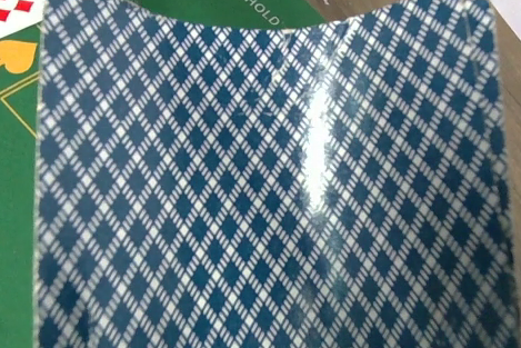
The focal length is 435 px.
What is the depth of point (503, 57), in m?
0.513
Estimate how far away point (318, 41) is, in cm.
6.5
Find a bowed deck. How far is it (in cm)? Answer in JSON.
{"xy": [261, 200], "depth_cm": 5.9}
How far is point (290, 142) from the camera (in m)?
0.061
